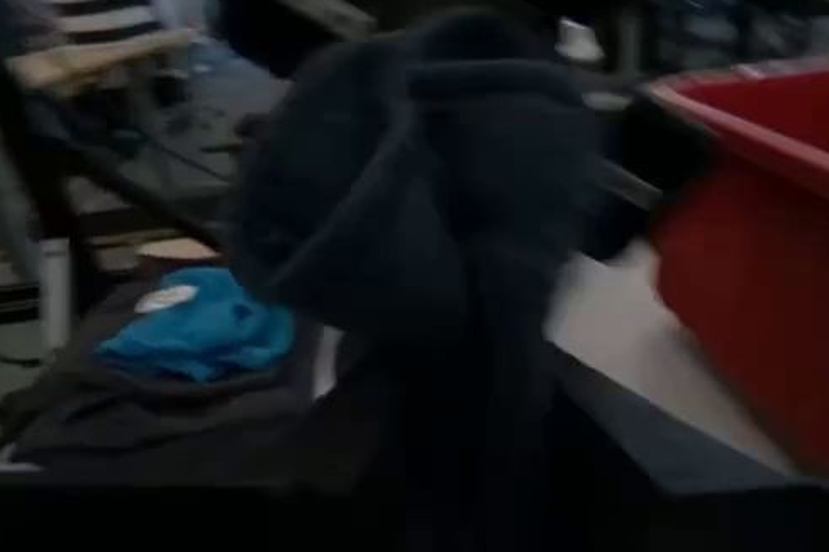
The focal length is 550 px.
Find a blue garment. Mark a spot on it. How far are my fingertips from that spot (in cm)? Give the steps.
Where the fingertips would meet: pixel (460, 361), depth ~ 10.9 cm
Blue garment: pixel (219, 334), depth ~ 49.4 cm
Ahead = object depth - fingertip depth = 49.4 - 10.9 = 38.5 cm
Right of the fingertips ~ -17.9 cm
Down from the fingertips ~ 4.1 cm
Total distance = sqrt(ahead**2 + right**2 + down**2) = sqrt(38.5**2 + (-17.9)**2 + 4.1**2) = 42.7 cm
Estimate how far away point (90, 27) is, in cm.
253.2
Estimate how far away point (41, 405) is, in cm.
44.6
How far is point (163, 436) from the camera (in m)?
0.440
